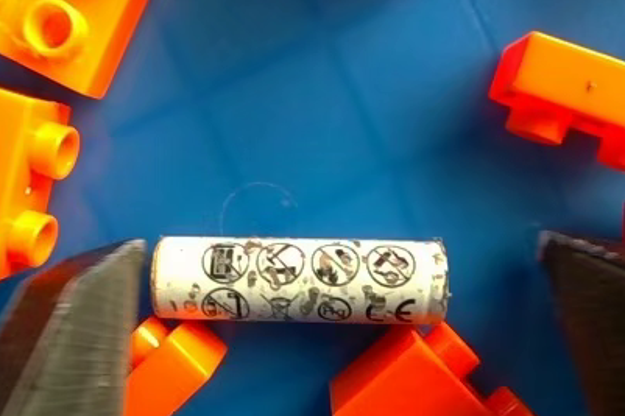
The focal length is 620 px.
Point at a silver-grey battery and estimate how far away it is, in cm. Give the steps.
Position in the image: (298, 282)
Endpoints: (150, 277), (447, 283)
Size in pixels = √((447 − 150)² + (283 − 277)²) = 297 px
Actual size ≈ 4.7 cm
Distance = focal length × actual size ÷ size in pixels = 620 × 4.7 ÷ 297 = 9.8 cm
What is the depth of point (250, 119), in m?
0.108
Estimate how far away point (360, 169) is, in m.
0.108
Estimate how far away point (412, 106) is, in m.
0.106
